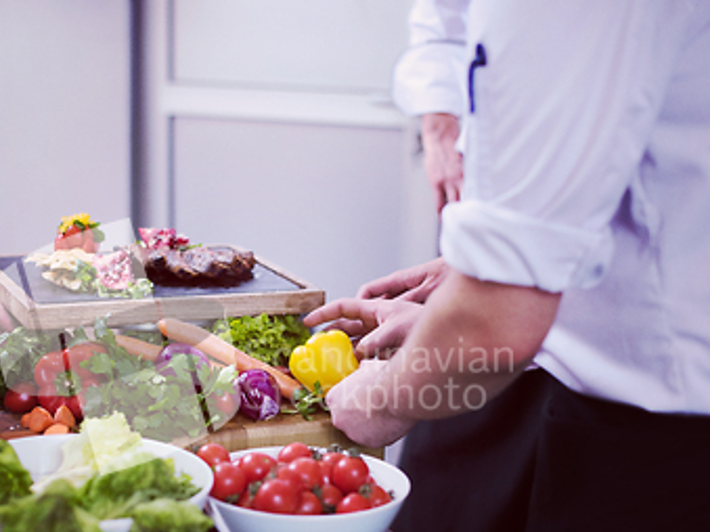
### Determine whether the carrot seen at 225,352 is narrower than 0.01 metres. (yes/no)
No

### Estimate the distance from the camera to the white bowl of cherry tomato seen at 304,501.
1.08 metres

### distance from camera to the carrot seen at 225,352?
1.52 metres

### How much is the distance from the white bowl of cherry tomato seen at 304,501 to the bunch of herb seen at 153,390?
0.32 metres

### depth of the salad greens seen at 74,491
1.03 metres

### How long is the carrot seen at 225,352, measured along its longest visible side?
0.20 metres

